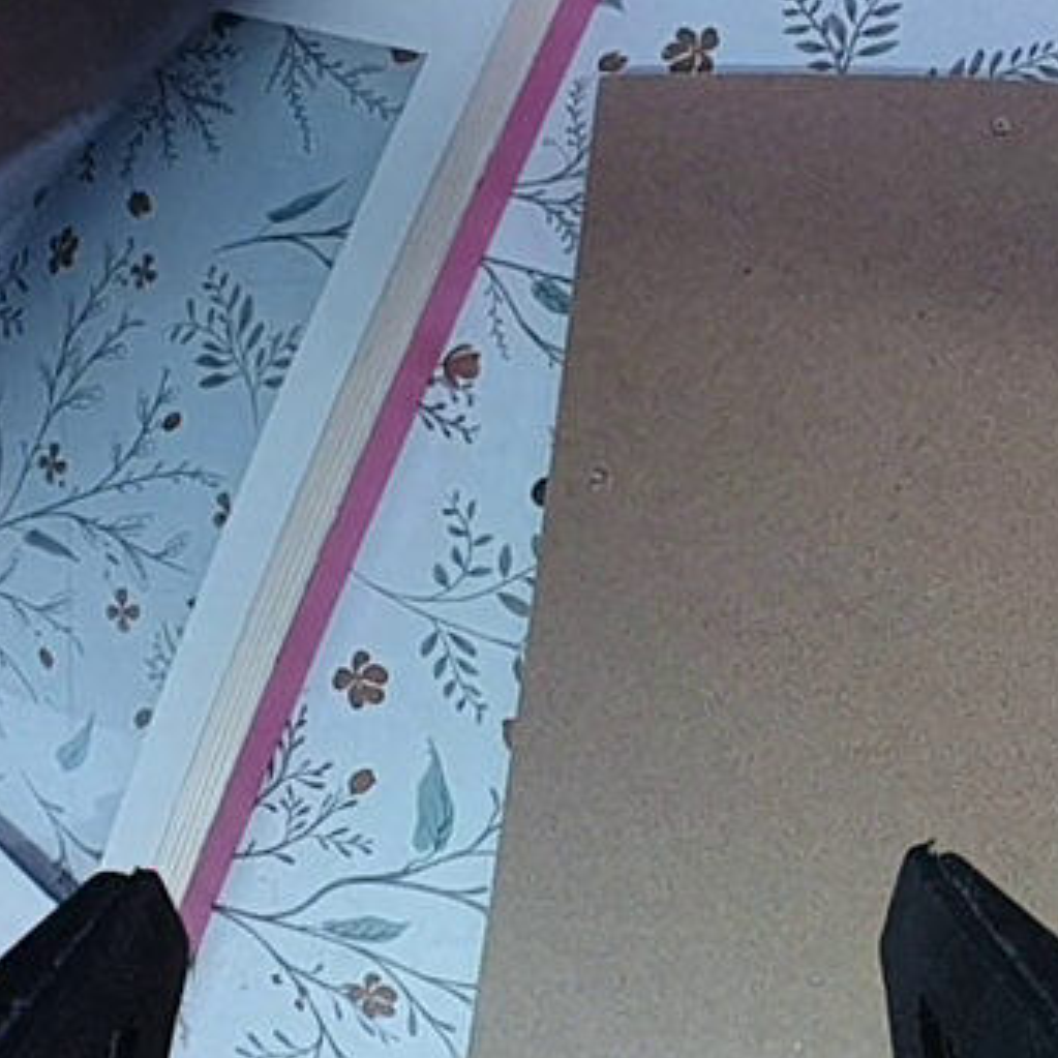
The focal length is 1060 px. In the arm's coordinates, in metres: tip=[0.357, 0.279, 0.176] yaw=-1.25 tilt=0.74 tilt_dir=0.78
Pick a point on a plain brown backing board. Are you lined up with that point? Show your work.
Plain brown backing board: pixel (1037, 519)
Spot straight below the gripper: (781, 731)
Gap right in the image ~ 0.064 m
Gap up in the image ~ 0.047 m
Image right, in the arm's axes = (cos(yaw), sin(yaw)) = (cos(-1.25), sin(-1.25)) = (0.315, -0.949)
Image up, in the arm's axes = (-sin(yaw), cos(yaw)) = (0.949, 0.315)
Move = gap right * image right + gap up * image up = 0.064 * (0.315, -0.949) + 0.047 * (0.949, 0.315) = (0.065, -0.046) m
Goal = tip + move = (0.357, 0.279) + (0.065, -0.046) = (0.422, 0.233) m
Distance to move = sqrt(0.065**2 + (-0.046)**2) = 0.080 m
Lined up (within 0.02 m)? 0.080 >= 0.02, so no
